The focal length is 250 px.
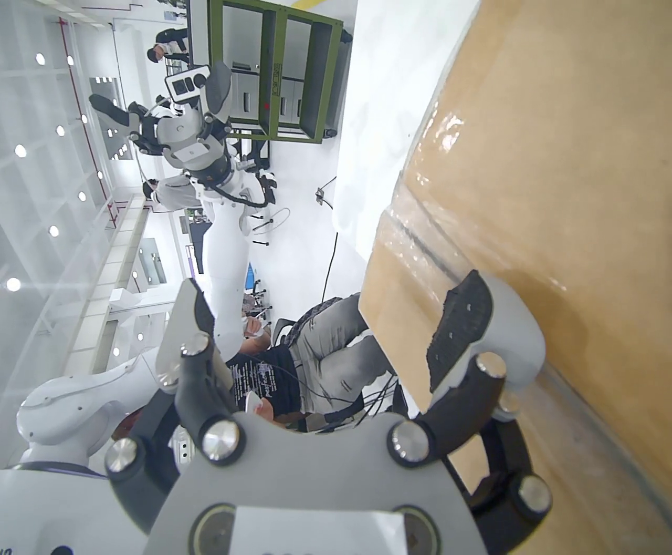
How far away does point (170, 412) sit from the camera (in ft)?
0.26

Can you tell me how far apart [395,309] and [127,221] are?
6.46 metres

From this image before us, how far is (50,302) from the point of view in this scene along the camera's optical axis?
12.053 feet

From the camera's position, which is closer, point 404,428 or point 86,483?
point 404,428

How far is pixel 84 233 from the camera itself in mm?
4638

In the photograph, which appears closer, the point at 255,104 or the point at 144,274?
the point at 255,104

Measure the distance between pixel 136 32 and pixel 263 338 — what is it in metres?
6.27

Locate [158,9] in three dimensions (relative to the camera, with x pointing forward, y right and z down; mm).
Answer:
(3957, -2845, -4660)

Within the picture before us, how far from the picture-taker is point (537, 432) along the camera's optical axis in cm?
9.9

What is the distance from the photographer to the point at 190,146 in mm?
302

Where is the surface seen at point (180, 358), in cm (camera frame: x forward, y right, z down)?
(8.4, -4.8, 2.9)

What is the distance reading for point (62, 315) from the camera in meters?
3.86

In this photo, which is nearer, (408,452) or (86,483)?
(408,452)

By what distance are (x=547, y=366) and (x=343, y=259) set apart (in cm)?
171.9

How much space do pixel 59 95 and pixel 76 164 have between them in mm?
1238

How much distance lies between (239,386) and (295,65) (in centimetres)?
179.2

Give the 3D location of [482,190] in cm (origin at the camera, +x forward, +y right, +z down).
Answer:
(10.4, 6.9, -3.6)

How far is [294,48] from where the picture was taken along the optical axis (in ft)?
4.60

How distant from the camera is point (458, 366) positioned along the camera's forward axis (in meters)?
0.07

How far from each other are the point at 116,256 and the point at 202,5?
5158 mm

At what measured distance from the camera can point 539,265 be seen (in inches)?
3.48

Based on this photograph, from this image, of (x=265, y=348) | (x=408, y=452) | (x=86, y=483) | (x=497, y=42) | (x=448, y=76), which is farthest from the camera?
(x=265, y=348)

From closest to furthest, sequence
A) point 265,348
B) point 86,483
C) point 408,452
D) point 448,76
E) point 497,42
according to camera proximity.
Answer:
point 408,452
point 497,42
point 448,76
point 86,483
point 265,348
